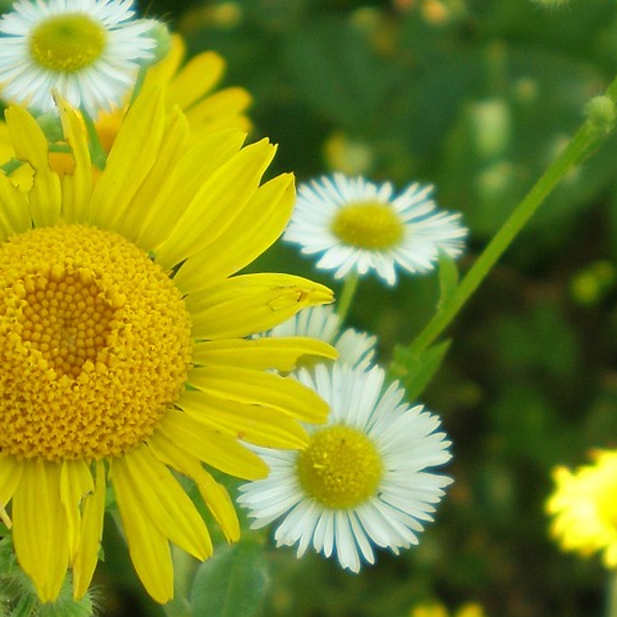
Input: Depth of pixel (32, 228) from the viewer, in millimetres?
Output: About 157 millimetres
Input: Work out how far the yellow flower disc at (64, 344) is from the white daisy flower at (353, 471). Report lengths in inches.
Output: About 1.0 inches
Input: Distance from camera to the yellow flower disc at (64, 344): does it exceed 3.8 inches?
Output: Yes
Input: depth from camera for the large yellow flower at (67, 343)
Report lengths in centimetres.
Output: About 14.9 centimetres
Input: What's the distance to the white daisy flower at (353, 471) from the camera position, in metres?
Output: About 0.159 metres
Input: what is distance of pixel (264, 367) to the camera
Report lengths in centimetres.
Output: About 15.1 centimetres
